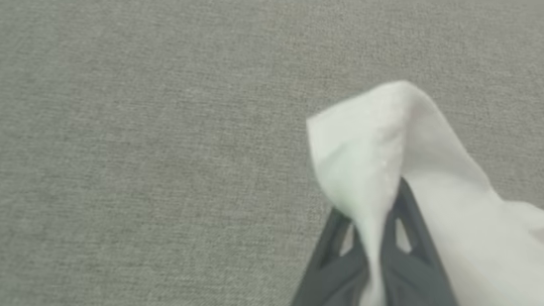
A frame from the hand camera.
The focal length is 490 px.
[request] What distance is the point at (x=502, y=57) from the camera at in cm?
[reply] 27.7
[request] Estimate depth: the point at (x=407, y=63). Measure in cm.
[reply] 26.9
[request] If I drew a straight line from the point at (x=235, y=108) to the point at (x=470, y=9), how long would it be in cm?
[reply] 19.2
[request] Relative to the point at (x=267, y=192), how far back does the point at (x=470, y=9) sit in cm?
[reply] 11.4
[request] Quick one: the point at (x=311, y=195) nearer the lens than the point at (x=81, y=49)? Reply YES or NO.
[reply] YES
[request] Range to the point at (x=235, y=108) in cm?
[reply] 24.4
